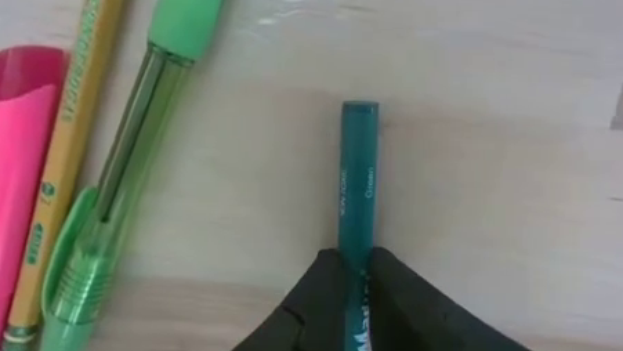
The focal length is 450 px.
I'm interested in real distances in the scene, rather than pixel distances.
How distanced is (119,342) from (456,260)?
0.279 ft

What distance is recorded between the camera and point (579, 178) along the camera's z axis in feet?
0.329

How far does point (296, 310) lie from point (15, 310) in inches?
2.99

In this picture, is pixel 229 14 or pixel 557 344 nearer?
pixel 229 14

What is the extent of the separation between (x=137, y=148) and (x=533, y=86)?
3.30 inches

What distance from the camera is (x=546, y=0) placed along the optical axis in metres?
0.090

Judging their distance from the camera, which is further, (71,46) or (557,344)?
(557,344)

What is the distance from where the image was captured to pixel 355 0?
9.0 cm

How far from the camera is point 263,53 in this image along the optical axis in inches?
3.64

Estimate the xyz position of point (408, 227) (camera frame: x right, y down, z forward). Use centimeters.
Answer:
(2.2, 1.2, 10.3)

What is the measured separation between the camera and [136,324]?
0.358 ft

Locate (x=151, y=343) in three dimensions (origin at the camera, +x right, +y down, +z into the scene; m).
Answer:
(-0.040, 0.042, 0.111)

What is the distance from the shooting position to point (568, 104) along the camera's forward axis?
9.6 cm

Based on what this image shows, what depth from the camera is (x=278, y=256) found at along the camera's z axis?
0.343 ft

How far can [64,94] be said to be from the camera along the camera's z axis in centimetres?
9.1

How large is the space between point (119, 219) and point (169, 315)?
28 millimetres

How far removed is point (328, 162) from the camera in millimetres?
99

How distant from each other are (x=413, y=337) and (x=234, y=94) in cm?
5.9

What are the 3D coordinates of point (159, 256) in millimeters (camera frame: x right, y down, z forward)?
(-36, 19, 104)

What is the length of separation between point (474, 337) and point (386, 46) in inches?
2.27
